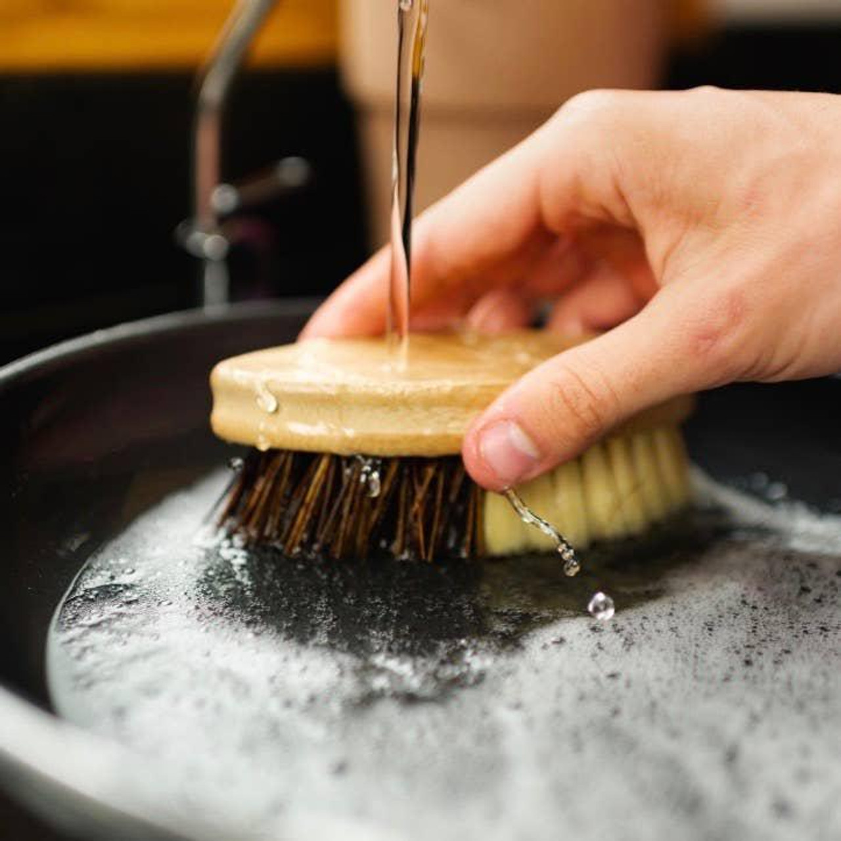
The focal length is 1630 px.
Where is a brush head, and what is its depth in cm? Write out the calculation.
Pixel: (379, 391)
Opposite edges: (215, 405), (685, 398)
Size in the image = √((685 - 215)² + (405 - 398)²) = 470 px
Physical size ≈ 11.2 cm
Depth = focal length · physical size / size in the image = 1630 · 11.2 / 470 = 38.8 cm
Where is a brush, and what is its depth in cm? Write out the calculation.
Pixel: (406, 452)
Opposite edges: (215, 431), (685, 478)
Size in the image = √((685 - 215)² + (478 - 431)²) = 472 px
Physical size ≈ 11.6 cm
Depth = focal length · physical size / size in the image = 1630 · 11.6 / 472 = 40.1 cm
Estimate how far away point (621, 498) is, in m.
0.414
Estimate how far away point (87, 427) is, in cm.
42.0
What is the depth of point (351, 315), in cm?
44.3
